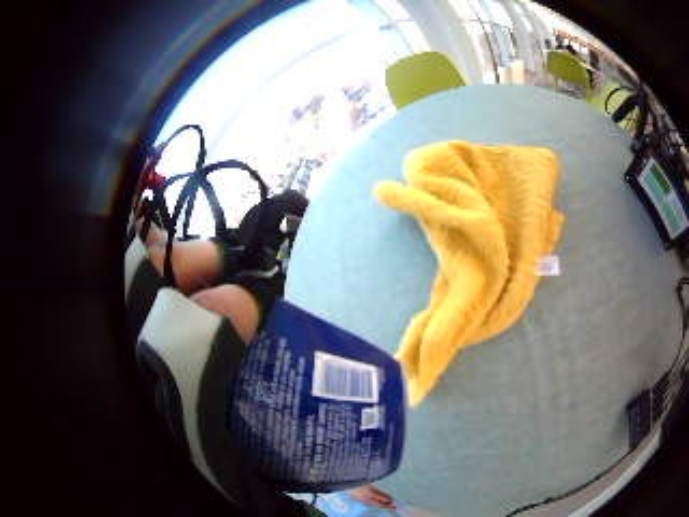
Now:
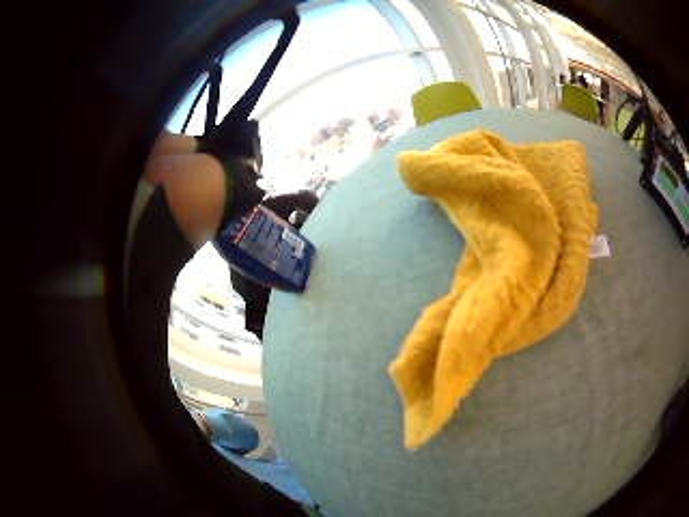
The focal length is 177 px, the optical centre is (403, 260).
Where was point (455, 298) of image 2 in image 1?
[430, 313]
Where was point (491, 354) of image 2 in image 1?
[455, 347]
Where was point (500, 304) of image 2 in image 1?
[457, 320]
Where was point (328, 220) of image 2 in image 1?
[321, 233]
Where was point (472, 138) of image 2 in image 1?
[443, 156]
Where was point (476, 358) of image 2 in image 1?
[445, 352]
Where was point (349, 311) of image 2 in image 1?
[357, 315]
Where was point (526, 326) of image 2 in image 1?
[478, 330]
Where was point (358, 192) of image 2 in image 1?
[343, 198]
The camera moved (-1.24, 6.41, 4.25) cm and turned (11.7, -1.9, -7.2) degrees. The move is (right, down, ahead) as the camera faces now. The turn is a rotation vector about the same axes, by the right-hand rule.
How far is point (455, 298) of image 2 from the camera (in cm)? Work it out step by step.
Match in image 1: (430, 313)
Lens distortion: small
Without the rotation = (430, 313) rotated by (-11.7, 1.9, 7.2) degrees = (429, 360)
Shift in y = 360 − 298 = 62 px
Pixels from centre = 360 − 260 = 100 px
Depth = (focal length × move down − pixels from centre × move ahead) / shift = (177 × 6.41 − 100 × 4.25) / 62 = (1134.57 − 425) / 62 = 709.57 / 62 = 11.4 cm
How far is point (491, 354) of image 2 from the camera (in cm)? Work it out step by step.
Match in image 1: (455, 347)
Lens distortion: too large to triangulate
Depth by eye ≈ 9.2 cm
